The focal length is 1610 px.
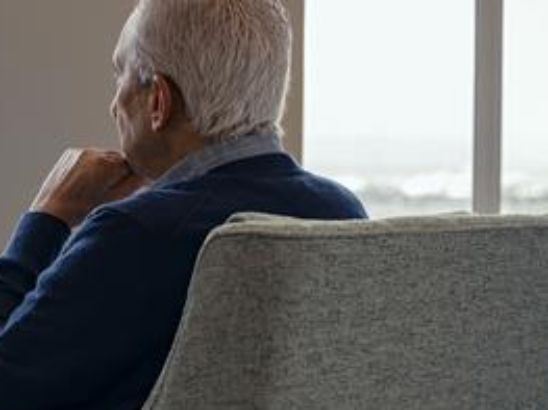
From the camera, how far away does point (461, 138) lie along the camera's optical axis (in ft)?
13.1

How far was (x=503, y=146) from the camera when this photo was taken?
4.04m

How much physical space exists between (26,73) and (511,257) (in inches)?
66.4

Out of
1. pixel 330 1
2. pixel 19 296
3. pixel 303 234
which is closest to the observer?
pixel 303 234

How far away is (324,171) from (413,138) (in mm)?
245

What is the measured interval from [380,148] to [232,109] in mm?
1853

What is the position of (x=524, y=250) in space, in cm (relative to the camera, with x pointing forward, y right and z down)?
(191, 29, 5)

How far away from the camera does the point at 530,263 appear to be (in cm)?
192

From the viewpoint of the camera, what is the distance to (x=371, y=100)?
391cm

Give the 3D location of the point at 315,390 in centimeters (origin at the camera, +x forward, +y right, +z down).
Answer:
(176, 4, 20)

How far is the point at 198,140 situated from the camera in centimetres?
213

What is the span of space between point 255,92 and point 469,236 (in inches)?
15.6

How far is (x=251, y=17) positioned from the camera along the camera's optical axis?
2112 mm

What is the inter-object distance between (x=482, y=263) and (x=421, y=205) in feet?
6.81

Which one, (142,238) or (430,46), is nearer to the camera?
(142,238)

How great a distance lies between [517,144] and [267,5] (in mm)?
2022

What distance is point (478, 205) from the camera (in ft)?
13.1

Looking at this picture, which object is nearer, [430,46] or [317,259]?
[317,259]

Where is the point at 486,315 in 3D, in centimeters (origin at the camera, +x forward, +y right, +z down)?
(189, 25, 13)

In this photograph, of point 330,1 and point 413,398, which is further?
point 330,1

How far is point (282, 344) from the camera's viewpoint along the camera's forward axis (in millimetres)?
1722

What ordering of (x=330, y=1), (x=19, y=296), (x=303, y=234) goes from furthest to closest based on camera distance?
(x=330, y=1) → (x=19, y=296) → (x=303, y=234)

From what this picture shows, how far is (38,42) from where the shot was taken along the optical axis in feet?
11.0
